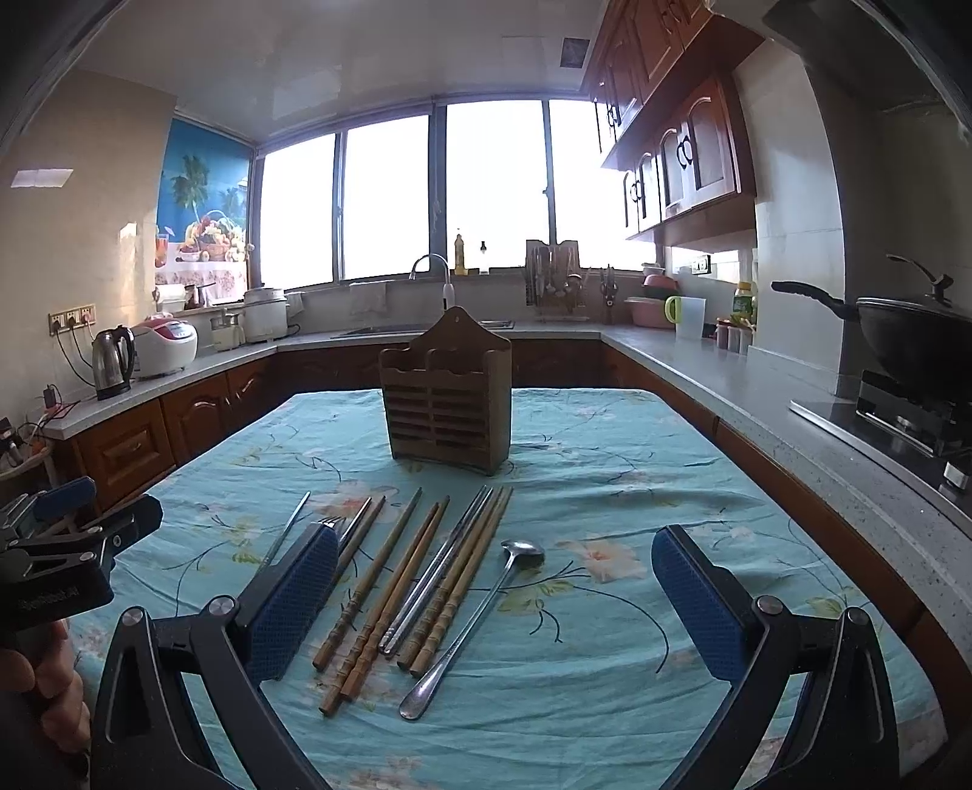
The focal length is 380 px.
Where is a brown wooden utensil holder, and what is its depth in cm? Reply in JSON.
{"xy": [447, 385], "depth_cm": 41.0}
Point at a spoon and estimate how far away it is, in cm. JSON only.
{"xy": [524, 552], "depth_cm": 27.9}
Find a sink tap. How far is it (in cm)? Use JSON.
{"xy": [447, 289], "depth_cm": 177.9}
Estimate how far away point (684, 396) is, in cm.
65.2
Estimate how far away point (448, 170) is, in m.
1.867
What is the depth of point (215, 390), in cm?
111.1
